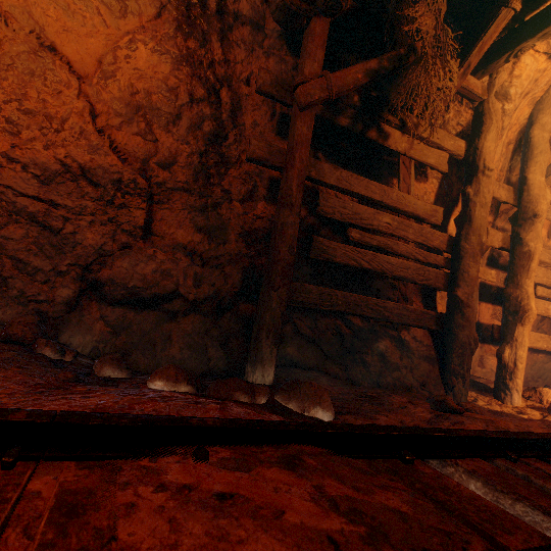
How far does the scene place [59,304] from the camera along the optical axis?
3049mm

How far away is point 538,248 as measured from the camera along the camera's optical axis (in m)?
4.55

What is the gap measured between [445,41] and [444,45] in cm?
5

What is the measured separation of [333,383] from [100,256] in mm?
2891

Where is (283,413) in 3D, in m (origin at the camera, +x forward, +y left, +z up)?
(2.18, -0.05, -0.94)

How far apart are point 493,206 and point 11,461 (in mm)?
6178

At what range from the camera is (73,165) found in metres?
3.00

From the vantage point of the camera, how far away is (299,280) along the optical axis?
13.4ft

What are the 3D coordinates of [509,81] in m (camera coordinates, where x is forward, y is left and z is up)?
(4.36, -2.99, 2.48)

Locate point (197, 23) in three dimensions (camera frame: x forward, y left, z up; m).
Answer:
(3.55, 0.82, 2.63)

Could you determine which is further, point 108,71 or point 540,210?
point 540,210

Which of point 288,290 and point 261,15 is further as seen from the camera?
point 261,15

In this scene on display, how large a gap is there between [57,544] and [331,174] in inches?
141

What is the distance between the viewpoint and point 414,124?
4143 mm

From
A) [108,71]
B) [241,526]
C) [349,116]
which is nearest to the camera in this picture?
[241,526]

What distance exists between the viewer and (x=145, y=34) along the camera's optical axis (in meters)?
3.34

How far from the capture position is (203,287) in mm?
3412

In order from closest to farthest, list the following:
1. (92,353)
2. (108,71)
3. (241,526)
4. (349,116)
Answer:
(241,526) < (92,353) < (108,71) < (349,116)

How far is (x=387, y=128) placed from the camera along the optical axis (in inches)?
156

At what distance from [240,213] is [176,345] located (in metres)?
1.56

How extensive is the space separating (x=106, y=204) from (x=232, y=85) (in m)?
1.89

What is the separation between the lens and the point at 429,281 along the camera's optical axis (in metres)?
4.18

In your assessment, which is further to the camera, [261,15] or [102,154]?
[261,15]
